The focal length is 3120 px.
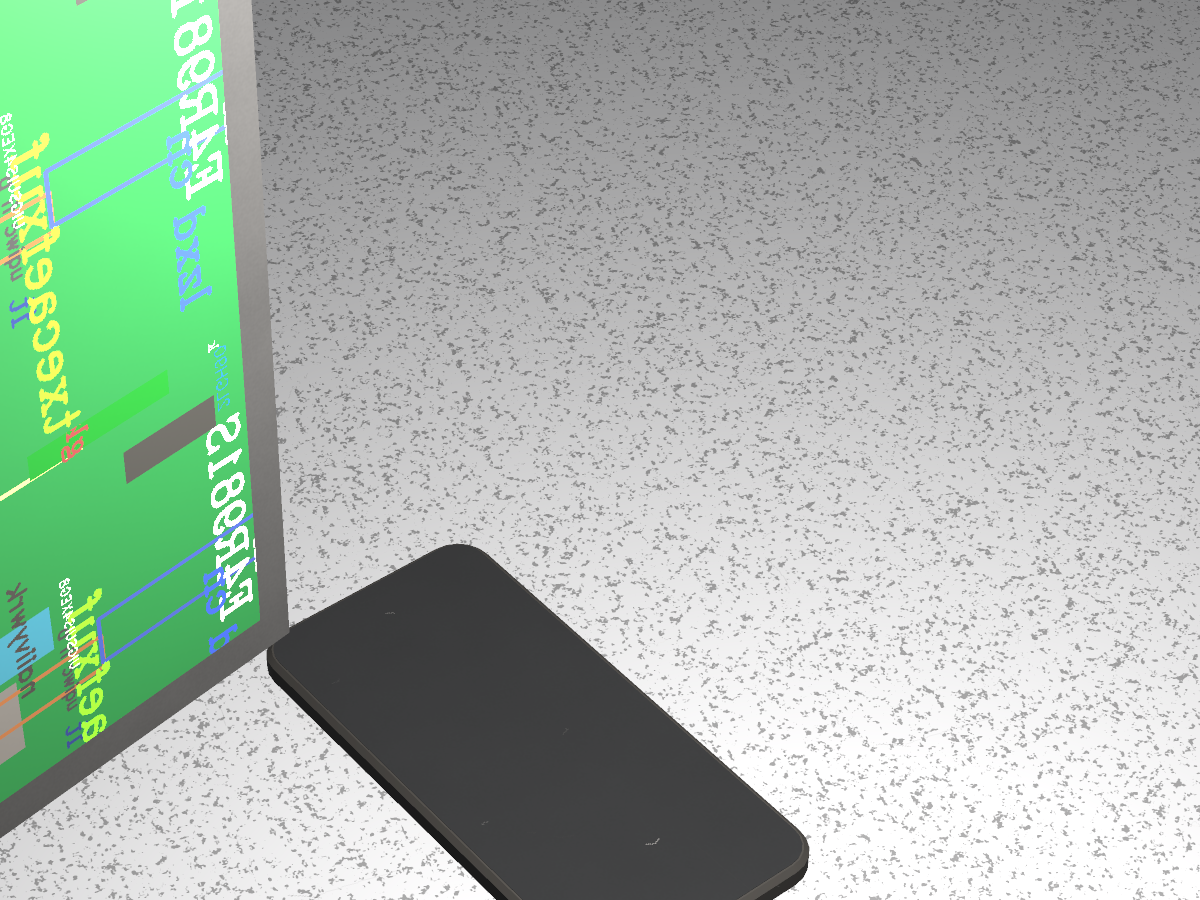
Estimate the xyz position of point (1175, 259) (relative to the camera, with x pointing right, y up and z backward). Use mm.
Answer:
(188, 62, -1023)

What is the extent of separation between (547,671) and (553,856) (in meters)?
0.067

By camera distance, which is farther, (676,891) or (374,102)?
(374,102)

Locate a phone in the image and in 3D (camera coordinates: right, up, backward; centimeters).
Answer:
(527, 744), at (-2.0, -8.0, -84.4)

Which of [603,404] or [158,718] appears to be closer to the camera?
[158,718]

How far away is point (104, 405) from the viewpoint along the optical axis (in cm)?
63.0

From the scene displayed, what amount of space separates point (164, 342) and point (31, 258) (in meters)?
0.049

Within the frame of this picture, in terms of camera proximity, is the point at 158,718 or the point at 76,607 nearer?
the point at 76,607

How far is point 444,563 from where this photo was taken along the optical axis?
896mm

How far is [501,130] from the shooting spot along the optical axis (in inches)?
42.00

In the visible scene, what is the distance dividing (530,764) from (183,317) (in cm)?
24.1

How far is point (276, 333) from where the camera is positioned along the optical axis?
0.984 m

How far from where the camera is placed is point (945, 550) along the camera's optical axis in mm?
917

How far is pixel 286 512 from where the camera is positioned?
3.026ft

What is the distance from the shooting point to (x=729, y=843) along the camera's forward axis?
0.820 meters

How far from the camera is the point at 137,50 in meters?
0.588

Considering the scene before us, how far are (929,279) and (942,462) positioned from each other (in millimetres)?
89

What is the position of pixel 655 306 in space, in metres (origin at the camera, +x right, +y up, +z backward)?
(0.018, 0.046, -0.998)
